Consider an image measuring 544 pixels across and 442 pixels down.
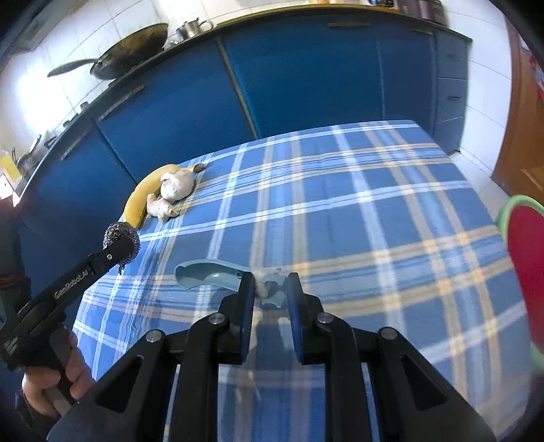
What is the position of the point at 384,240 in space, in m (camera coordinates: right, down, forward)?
(0.095, 0.012, 0.155)

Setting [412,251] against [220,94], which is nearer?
[412,251]

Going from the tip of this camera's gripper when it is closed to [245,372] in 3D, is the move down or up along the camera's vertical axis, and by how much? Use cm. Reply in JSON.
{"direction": "down", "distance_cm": 6.8}

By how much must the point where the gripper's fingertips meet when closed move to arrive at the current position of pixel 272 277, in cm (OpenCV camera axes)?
(0.0, -0.6, -1.3)

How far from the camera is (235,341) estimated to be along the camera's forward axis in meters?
0.07

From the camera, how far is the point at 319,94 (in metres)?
0.50

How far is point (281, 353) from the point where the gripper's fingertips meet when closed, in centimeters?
5.3

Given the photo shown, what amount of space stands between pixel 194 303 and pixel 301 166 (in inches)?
7.62

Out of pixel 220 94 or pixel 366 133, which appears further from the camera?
pixel 220 94

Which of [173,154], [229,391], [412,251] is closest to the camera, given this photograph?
[229,391]

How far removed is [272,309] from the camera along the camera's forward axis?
0.15 m

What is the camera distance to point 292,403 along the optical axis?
0.323ft

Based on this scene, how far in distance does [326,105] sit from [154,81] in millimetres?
478

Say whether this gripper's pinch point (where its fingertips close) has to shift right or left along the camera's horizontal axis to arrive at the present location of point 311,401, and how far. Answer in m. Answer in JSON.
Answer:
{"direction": "right", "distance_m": 0.025}

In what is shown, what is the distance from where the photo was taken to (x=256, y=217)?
0.22 metres

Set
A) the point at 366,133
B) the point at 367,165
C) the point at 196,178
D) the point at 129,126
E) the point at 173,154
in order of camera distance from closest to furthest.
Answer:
the point at 367,165 → the point at 366,133 → the point at 196,178 → the point at 129,126 → the point at 173,154

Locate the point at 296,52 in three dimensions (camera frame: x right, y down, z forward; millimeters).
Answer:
(69, -450, 401)

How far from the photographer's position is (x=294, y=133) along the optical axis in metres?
0.31

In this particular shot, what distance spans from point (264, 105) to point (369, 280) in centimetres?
51.2

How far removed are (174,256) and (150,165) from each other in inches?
16.54

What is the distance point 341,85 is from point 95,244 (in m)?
1.02

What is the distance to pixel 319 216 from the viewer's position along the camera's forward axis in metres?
0.19

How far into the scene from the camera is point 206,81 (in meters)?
0.40

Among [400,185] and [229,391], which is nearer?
[229,391]

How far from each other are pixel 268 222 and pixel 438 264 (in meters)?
0.16

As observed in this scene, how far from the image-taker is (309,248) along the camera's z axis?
0.569 ft

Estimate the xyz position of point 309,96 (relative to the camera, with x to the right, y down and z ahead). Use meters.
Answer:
(0.109, -0.365, 0.501)
